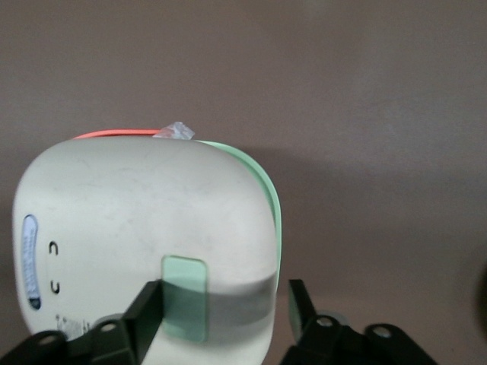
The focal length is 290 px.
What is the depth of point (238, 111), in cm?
36.6
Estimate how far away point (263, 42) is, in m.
0.36
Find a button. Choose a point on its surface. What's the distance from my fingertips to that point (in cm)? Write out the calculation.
Where the fingertips would meet: pixel (228, 283), depth: about 15.5 cm
Button: pixel (184, 297), depth: about 14.1 cm
Ahead = object depth - fingertip depth = 14.1 - 15.5 = -1.4 cm
Right of the fingertips: about -2.0 cm
Down from the fingertips: about 0.2 cm
Distance = sqrt(ahead^2 + right^2 + down^2) = sqrt((-1.4)^2 + (-2.0)^2 + 0.2^2) = 2.4 cm
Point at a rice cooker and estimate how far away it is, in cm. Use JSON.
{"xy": [145, 243], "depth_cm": 14.3}
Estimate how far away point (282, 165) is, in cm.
37.2
